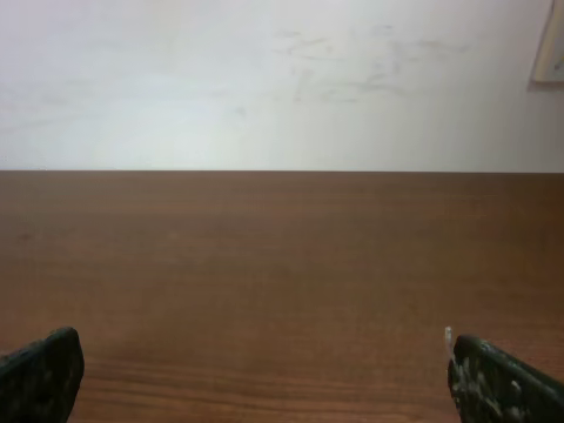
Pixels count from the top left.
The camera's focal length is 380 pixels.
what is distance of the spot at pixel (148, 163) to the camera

About 63.6 cm

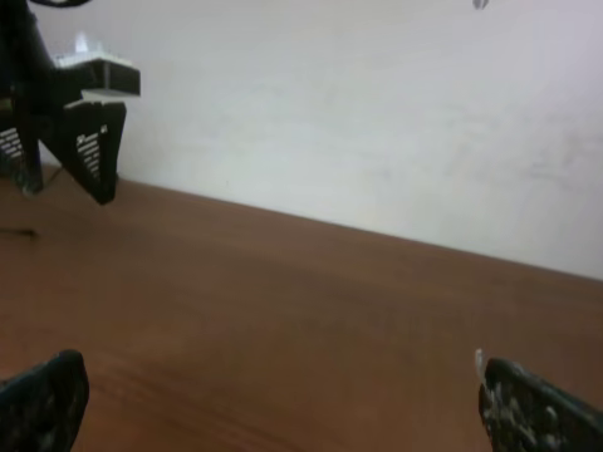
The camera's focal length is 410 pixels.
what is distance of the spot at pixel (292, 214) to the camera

About 69.7 cm

